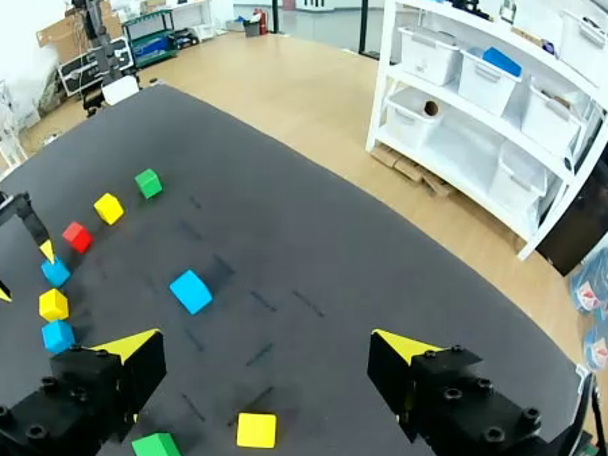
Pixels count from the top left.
Query: Depth to the spot at (417, 104), please. Give it in inches.
Result: 50.8
Query: distance from camera to the spot at (196, 294)? Give it in inches.
Result: 10.6
Query: Need the closer of the spot at (59, 87) and the spot at (318, 246) to the camera.
Result: spot at (318, 246)
Query: How far is the spot at (240, 203) from where the picture was taken? Give it in inches.
Result: 15.2
Query: Depth of the spot at (173, 207) from the viewer? Give it in inches.
Result: 14.9
Query: The spot at (417, 104) from the spot at (173, 207), distance? Give it in inches.
Result: 52.8
Query: Is the spot at (361, 267) at less than 30 inches from the camera? Answer yes or no.
Result: yes
Query: Distance, the spot at (196, 294) to the spot at (240, 203)? Give it in inches.
Result: 6.2
